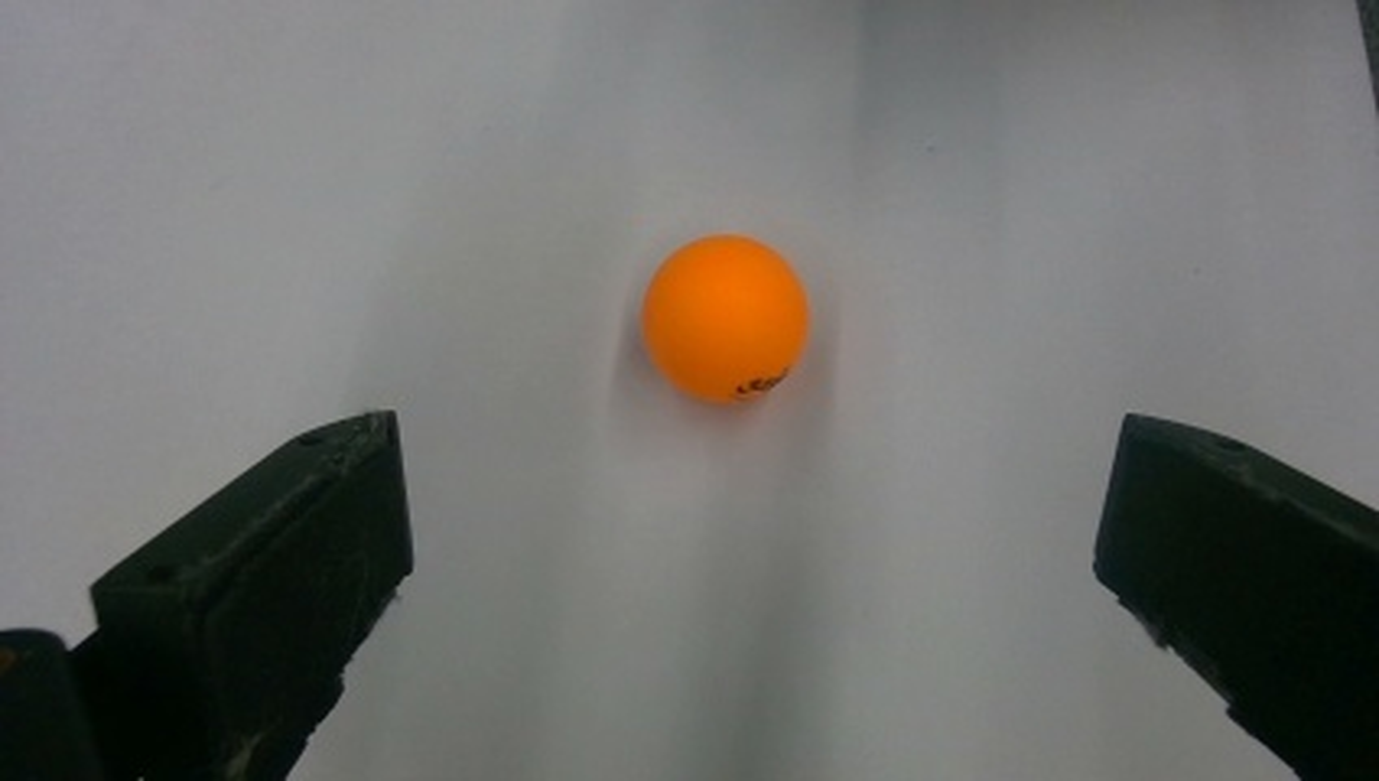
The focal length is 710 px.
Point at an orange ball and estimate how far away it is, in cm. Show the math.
Position in the image: (726, 307)
Endpoints: (666, 260), (781, 375)
Size in pixels = sqrt((781 - 666)**2 + (375 - 260)**2) = 163 px
True size ~ 3.8 cm
Depth = focal length * true size / size in pixels = 710 * 3.8 / 163 = 16.6 cm
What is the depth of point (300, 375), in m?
0.20
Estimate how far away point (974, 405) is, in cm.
18.6
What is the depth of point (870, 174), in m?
0.21
